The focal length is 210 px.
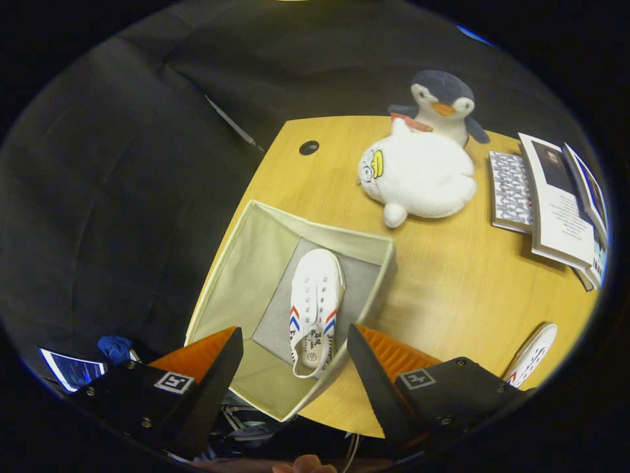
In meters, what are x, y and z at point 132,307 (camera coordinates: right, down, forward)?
(-0.797, 0.351, 0.642)

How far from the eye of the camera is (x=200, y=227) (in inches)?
33.68

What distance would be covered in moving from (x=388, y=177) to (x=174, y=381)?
1.126ft

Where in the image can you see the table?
(459,289)

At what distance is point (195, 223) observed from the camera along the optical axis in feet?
2.725

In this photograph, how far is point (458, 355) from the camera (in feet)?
0.760

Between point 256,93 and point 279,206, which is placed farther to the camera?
point 256,93

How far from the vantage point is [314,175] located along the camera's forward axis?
48.5cm

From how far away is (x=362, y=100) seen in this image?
1.539 feet

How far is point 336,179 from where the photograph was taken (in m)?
0.454

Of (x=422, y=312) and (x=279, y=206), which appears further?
(x=279, y=206)

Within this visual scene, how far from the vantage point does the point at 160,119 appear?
1.715ft

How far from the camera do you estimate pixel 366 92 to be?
0.437 meters

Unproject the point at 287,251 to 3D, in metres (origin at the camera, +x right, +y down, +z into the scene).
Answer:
(-0.050, 0.031, 0.392)

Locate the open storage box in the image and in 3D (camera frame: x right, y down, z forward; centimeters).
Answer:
(236, 276), at (-11.5, 6.7, 29.6)

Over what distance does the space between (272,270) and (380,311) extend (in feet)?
0.663

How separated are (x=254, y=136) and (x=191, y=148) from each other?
0.293 m

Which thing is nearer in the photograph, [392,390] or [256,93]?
[392,390]

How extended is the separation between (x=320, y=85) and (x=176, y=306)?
1.181 metres
